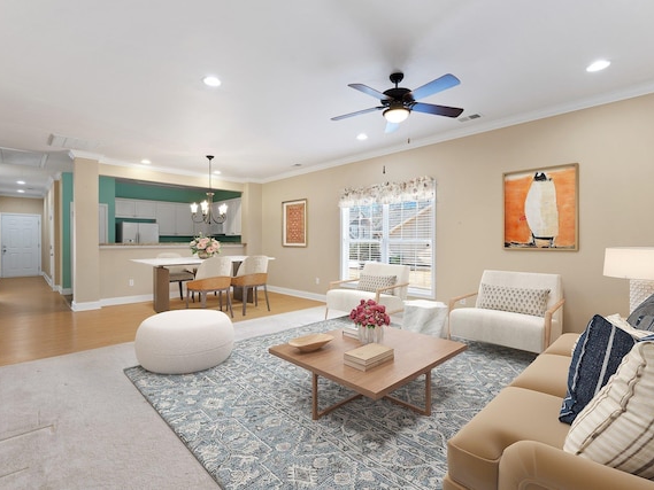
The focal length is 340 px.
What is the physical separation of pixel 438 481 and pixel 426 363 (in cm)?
71

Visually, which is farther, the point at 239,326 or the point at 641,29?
the point at 239,326

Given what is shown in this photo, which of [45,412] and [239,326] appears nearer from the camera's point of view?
[45,412]

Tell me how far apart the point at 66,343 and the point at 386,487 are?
3784 millimetres

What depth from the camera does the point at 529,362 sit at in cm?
327

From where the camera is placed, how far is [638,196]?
332 centimetres

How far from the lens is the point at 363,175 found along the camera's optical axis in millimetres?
5689

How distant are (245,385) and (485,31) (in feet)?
10.3

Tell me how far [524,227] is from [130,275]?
20.8ft

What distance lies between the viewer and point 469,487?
47.7 inches

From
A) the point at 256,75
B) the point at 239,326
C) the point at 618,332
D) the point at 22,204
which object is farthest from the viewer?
the point at 22,204

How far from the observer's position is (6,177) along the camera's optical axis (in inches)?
282

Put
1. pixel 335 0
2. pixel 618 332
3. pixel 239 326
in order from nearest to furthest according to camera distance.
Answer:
pixel 618 332, pixel 335 0, pixel 239 326

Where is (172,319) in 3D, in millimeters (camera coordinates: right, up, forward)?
(-1402, -678, 3035)

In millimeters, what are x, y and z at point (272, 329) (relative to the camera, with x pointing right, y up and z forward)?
(-693, -1081, 4290)

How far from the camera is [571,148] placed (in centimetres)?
368

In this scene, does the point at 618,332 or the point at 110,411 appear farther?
the point at 110,411

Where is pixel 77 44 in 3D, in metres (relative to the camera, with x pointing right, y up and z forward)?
(-1.83, 1.48, 2.43)

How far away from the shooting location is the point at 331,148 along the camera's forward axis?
5348mm

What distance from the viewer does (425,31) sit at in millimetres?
2355

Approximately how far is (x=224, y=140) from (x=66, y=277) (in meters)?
4.81

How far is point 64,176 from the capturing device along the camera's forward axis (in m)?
6.42

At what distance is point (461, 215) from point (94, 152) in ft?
18.3
